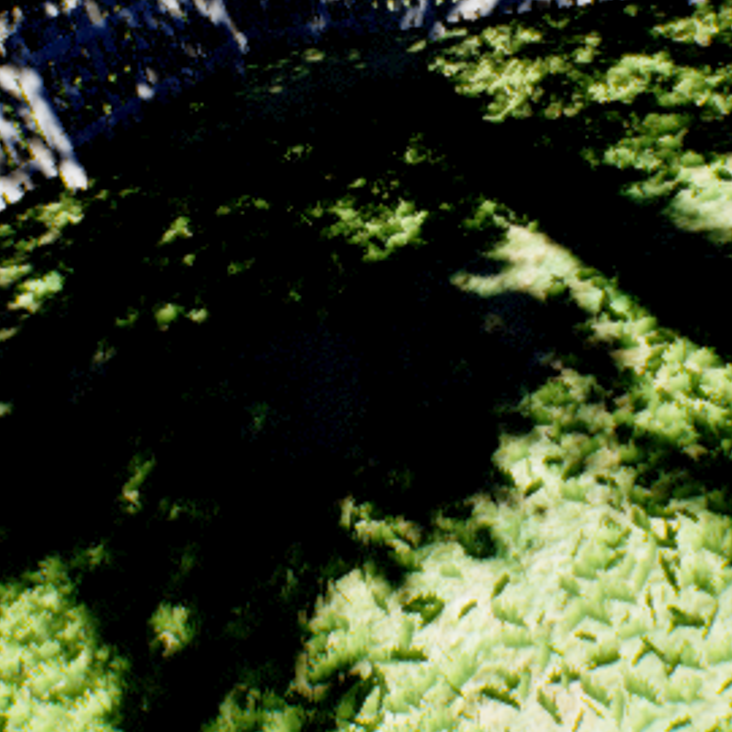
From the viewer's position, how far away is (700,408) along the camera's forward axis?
3.31m

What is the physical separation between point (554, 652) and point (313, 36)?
8274mm

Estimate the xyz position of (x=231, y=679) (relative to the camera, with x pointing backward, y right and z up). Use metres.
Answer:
(-2.99, -0.42, -0.94)

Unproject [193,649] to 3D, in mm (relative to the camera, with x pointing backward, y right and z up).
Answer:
(-3130, -567, -889)

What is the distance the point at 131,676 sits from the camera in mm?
3106

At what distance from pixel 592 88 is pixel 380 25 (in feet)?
14.6

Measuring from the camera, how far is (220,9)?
8.94 m

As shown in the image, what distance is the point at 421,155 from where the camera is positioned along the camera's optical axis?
6057 millimetres

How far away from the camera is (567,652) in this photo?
2742mm

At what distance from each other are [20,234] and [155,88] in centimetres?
231

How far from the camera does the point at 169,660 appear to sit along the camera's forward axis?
3076mm

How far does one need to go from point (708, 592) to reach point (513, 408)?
1.11 meters

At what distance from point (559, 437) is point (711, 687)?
1072 mm

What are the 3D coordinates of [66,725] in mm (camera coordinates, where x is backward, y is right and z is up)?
(-3008, -935, -1072)

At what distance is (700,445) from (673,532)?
44cm

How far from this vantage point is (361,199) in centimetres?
567

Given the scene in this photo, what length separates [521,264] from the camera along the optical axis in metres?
4.51

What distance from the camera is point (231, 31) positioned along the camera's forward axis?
29.9 ft
